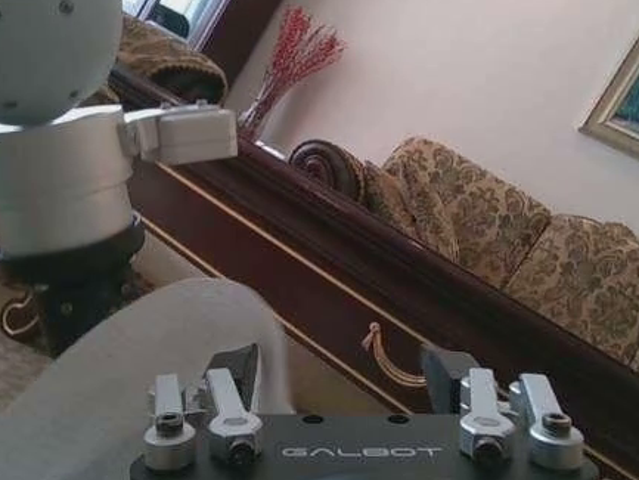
### Ranking pixel x=73, y=210 and pixel x=571, y=133 by distance from the camera, which comes out farther?
Looks like pixel x=571, y=133.

### Give me the depth of pixel x=46, y=198.
Close to 0.8 feet.

### camera to pixel x=375, y=194 longer than camera to pixel x=480, y=36?
No

